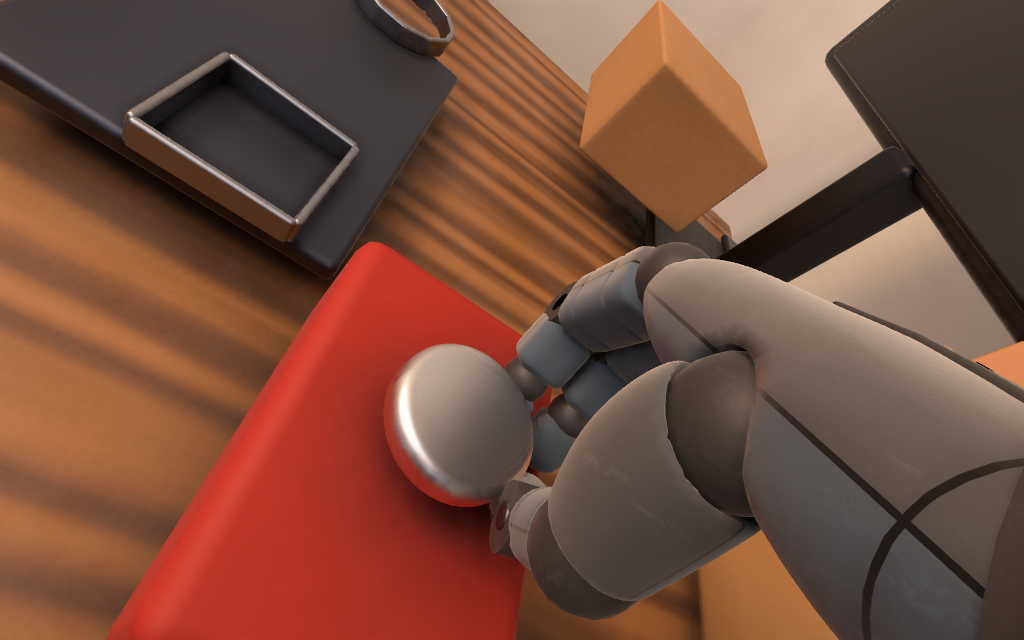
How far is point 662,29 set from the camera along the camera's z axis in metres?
0.412

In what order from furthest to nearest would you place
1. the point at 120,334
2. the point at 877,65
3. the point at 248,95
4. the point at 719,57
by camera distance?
1. the point at 719,57
2. the point at 877,65
3. the point at 248,95
4. the point at 120,334

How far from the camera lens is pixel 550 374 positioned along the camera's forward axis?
0.496 ft

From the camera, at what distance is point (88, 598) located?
0.491 feet

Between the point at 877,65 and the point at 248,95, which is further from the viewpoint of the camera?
the point at 877,65

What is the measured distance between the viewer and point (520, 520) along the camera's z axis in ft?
0.359

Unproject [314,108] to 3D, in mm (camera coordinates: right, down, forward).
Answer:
(-100, -107, 262)

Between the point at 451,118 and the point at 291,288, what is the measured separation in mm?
220

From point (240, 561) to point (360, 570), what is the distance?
0.088 feet

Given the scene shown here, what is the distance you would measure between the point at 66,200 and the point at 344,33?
0.599 feet

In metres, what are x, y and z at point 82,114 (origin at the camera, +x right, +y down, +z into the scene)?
(-0.156, -0.075, 0.188)

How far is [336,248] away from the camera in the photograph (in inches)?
8.93

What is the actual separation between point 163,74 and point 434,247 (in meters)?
0.151

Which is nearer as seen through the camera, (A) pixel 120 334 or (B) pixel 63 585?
(B) pixel 63 585

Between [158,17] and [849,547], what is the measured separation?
0.994 ft

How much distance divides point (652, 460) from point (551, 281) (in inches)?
12.10

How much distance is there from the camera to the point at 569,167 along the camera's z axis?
1.593 ft

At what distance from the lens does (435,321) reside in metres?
0.176

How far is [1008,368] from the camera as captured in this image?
226mm

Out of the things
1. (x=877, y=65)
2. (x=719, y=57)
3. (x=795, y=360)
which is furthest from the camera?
(x=719, y=57)

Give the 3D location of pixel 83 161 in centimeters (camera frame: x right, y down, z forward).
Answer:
(-17.4, -6.4, 21.0)

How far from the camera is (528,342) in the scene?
0.152 meters

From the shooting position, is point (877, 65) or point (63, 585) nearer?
point (63, 585)
